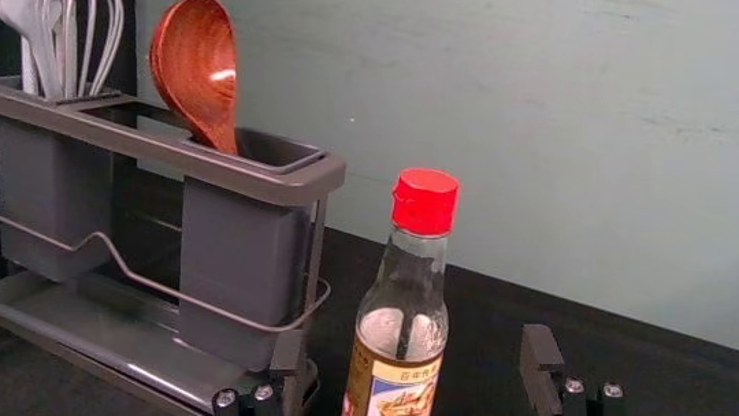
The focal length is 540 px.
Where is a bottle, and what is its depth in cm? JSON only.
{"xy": [400, 340], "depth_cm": 24.8}
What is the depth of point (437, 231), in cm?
24.4
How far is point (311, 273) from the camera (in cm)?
29.0
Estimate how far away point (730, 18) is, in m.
0.670
